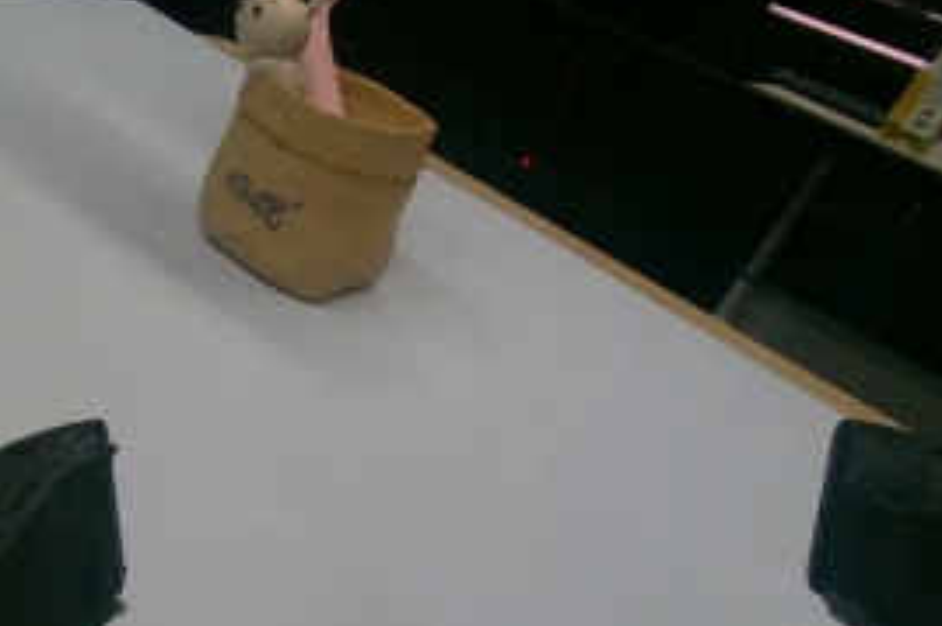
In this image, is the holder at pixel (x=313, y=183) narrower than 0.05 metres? no
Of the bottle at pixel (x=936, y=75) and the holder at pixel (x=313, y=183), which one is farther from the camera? the bottle
